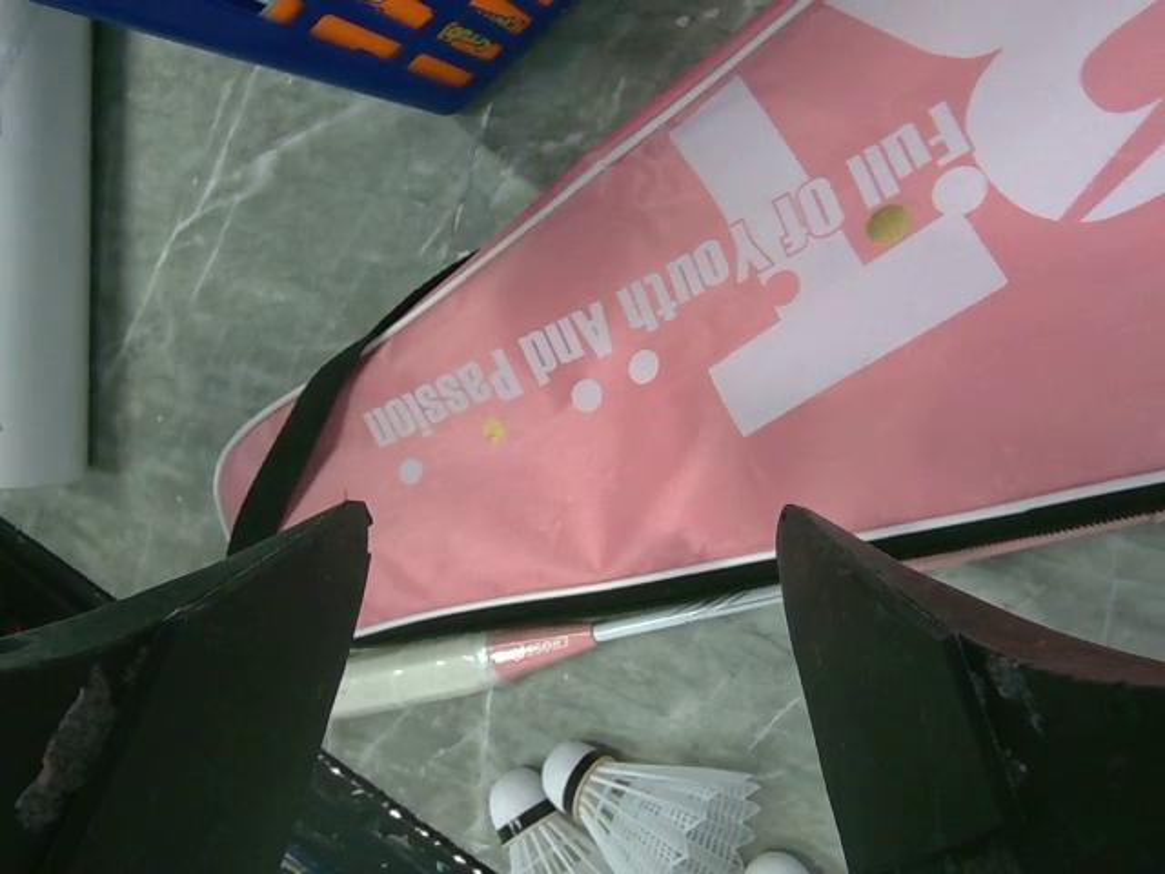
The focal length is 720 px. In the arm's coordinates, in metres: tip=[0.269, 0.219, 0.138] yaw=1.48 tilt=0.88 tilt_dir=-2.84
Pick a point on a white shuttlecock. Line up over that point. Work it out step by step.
White shuttlecock: at (658, 818)
Spot straight below the gripper: (700, 471)
Error right in the image: about -0.011 m
Error up in the image: about -0.120 m
Image right, in the arm's axes = (cos(yaw), sin(yaw)) = (cos(1.48), sin(1.48)) = (0.091, 0.996)
Image up, in the arm's axes = (-sin(yaw), cos(yaw)) = (-0.996, 0.091)
Move = error right * image right + error up * image up = -0.011 * (0.091, 0.996) + (-0.120) * (-0.996, 0.091) = (0.119, -0.022) m
New position = tip + move = (0.269, 0.219) + (0.119, -0.022) = (0.388, 0.197) m
Length of the move = sqrt(0.119^2 + (-0.022)^2) = 0.121 m
Lined up already (within 0.02 m)? 0.121 >= 0.02, so no
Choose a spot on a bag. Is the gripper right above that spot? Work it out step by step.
Bag: at (850, 283)
Spot straight below the gripper: (700, 471)
Error right in the image: about 0.045 m
Error up in the image: about 0.057 m
Image right, in the arm's axes = (cos(yaw), sin(yaw)) = (cos(1.48), sin(1.48)) = (0.091, 0.996)
Image up, in the arm's axes = (-sin(yaw), cos(yaw)) = (-0.996, 0.091)
Move = error right * image right + error up * image up = 0.045 * (0.091, 0.996) + 0.057 * (-0.996, 0.091) = (-0.053, 0.050) m
New position = tip + move = (0.269, 0.219) + (-0.053, 0.050) = (0.216, 0.269) m
Length of the move = sqrt((-0.053)^2 + 0.050^2) = 0.073 m
Lined up (within 0.02 m)? 0.073 >= 0.02, so no
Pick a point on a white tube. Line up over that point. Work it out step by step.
White tube: at (46, 59)
Spot straight below the gripper: (700, 471)
Error right in the image: about -0.320 m
Error up in the image: about 0.181 m
Image right, in the arm's axes = (cos(yaw), sin(yaw)) = (cos(1.48), sin(1.48)) = (0.091, 0.996)
Image up, in the arm's axes = (-sin(yaw), cos(yaw)) = (-0.996, 0.091)
Move = error right * image right + error up * image up = -0.320 * (0.091, 0.996) + 0.181 * (-0.996, 0.091) = (-0.209, -0.302) m
New position = tip + move = (0.269, 0.219) + (-0.209, -0.302) = (0.060, -0.083) m
Length of the move = sqrt((-0.209)^2 + (-0.302)^2) = 0.367 m
Lined up already (within 0.02 m)? 0.367 >= 0.02, so no
